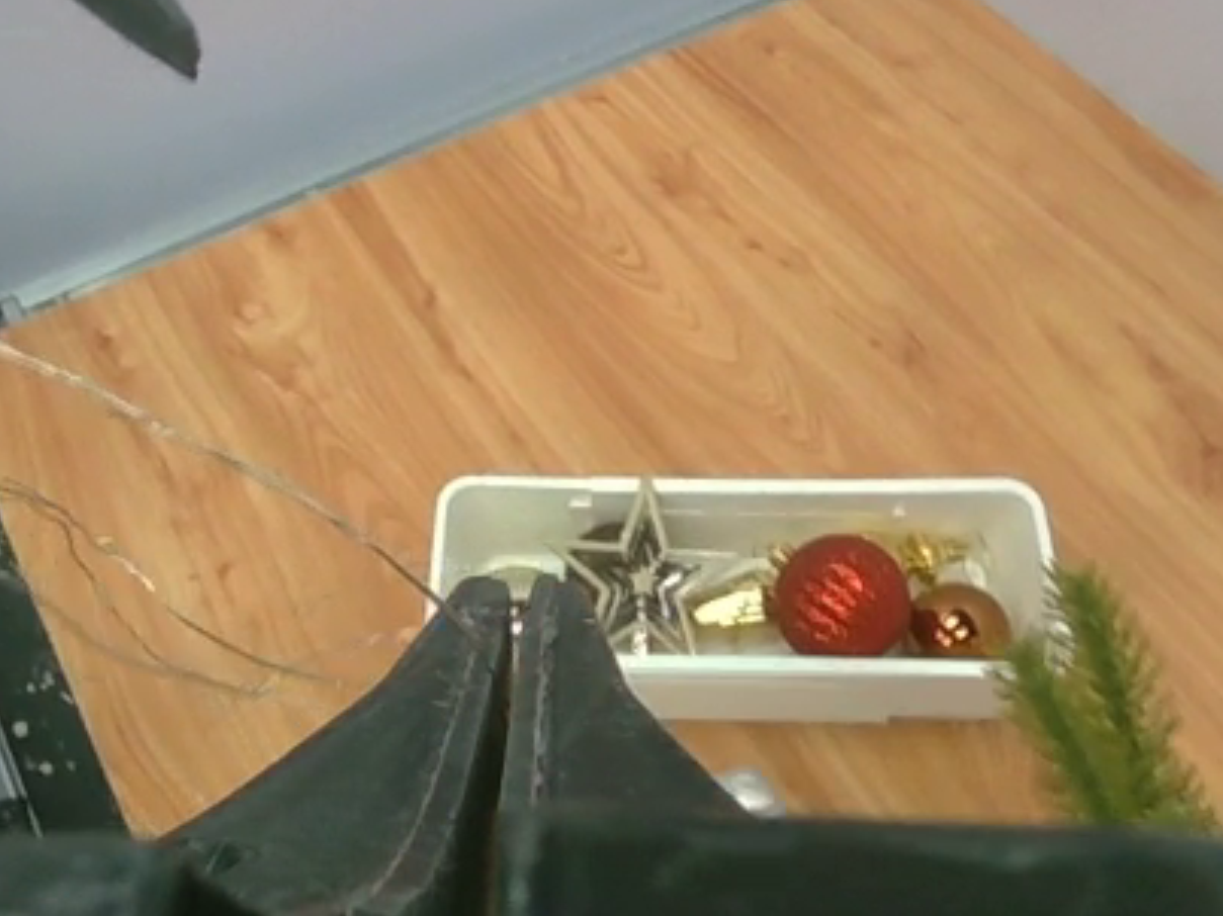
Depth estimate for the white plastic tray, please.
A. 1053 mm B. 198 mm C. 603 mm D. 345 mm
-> C
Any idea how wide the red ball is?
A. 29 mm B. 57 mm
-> B
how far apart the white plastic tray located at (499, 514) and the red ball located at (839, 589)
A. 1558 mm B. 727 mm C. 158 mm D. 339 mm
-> C
